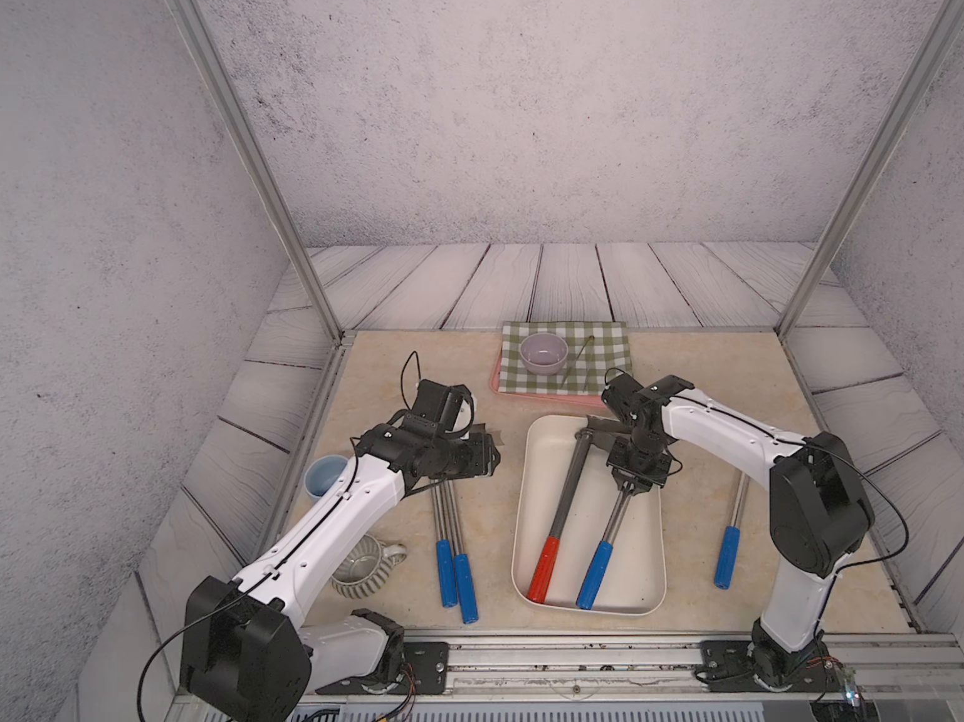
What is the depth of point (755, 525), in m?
0.899
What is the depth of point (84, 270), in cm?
57.2
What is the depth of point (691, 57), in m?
0.803
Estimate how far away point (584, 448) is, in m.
0.957
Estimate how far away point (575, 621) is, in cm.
79.2
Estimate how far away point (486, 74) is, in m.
0.825
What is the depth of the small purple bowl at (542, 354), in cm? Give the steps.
Actual span ≈ 11.0 cm
Edge pixels: (519, 354), (565, 354)
Apparent span = 565 - 519 = 46 px
Focal length ≈ 470 px
Distance from the camera = focal length · actual span / apparent span = 470 · 11.0 / 46 = 112.4 cm
